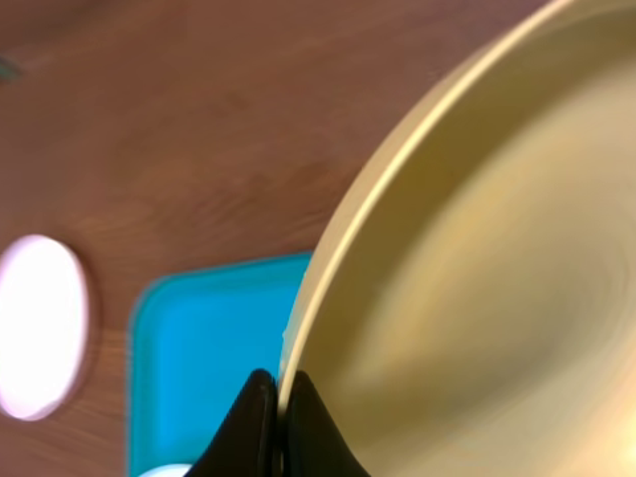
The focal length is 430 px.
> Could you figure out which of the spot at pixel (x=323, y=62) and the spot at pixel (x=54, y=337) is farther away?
spot at pixel (x=54, y=337)
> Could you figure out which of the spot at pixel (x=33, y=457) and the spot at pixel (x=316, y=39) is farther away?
spot at pixel (x=33, y=457)
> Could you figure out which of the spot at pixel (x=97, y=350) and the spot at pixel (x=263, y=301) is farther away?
spot at pixel (x=97, y=350)
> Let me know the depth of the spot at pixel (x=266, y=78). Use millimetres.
352
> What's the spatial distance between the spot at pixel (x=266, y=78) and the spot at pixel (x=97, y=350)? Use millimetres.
296
